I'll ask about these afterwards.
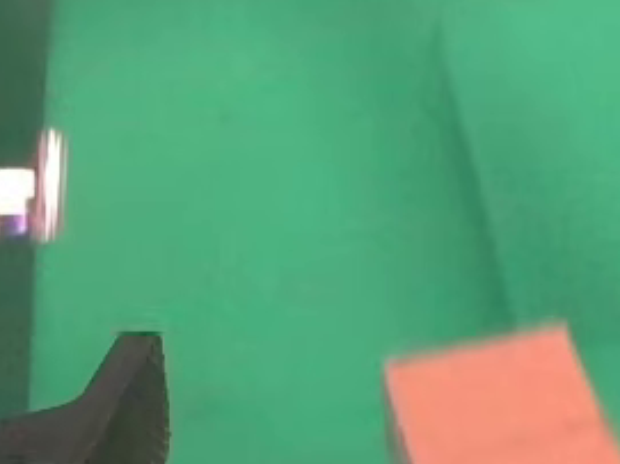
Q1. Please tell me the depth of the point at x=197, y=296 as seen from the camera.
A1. 62.4 cm

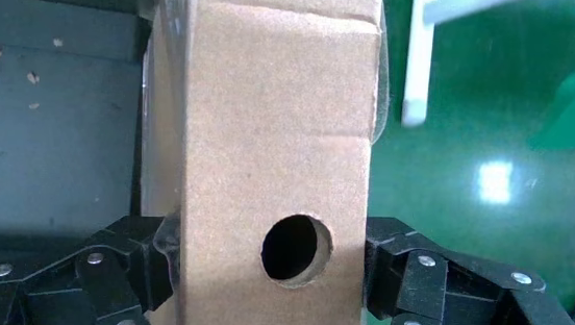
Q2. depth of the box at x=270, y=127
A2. 11.7 cm

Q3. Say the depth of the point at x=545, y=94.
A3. 56.6 cm

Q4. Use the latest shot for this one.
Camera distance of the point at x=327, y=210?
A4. 12.4 cm

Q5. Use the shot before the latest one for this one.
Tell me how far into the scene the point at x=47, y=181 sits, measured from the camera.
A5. 71.4 cm

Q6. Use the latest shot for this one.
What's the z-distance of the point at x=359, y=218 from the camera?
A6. 12.7 cm

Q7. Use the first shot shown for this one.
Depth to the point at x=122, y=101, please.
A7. 73.9 cm

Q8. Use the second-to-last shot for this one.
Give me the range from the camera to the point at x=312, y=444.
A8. 54.6 cm

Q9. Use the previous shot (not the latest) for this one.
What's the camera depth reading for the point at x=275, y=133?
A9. 69.1 cm

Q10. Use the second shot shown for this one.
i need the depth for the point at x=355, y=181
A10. 12.7 cm

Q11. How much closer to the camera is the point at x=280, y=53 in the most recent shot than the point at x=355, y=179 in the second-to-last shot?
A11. 53.7 cm

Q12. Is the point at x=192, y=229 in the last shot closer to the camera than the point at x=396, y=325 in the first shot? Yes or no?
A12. yes

